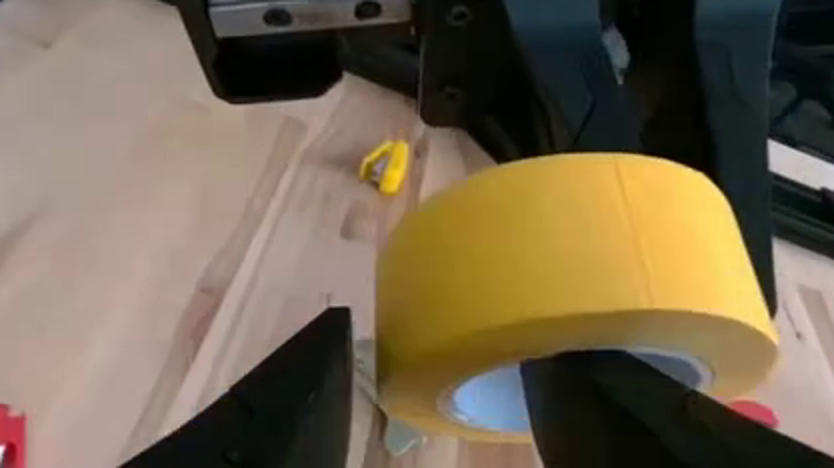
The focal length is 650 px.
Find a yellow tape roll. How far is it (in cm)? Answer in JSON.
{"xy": [575, 253], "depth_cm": 8.4}
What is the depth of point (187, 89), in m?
0.443
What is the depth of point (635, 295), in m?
0.080
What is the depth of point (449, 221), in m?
0.096
